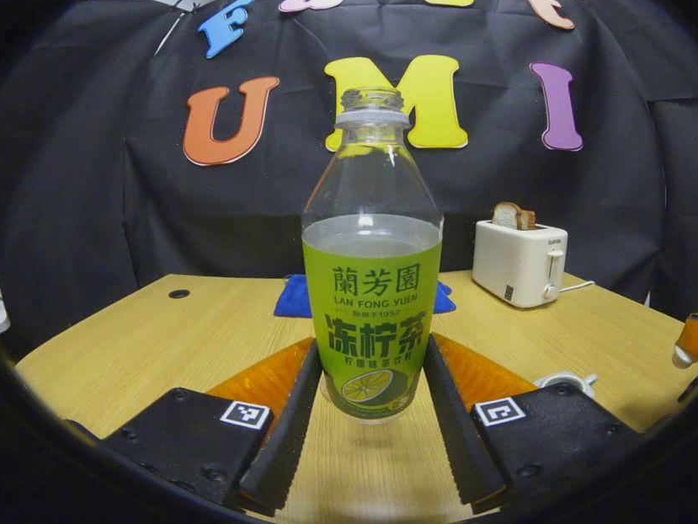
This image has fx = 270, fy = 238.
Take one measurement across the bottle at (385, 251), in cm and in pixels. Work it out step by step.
True size ≈ 5.2 cm
Edge pixels: (304, 251), (440, 251)
Apparent size = 440 - 304 = 136 px
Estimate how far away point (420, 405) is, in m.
0.211
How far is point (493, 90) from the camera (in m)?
0.549
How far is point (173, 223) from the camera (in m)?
0.593
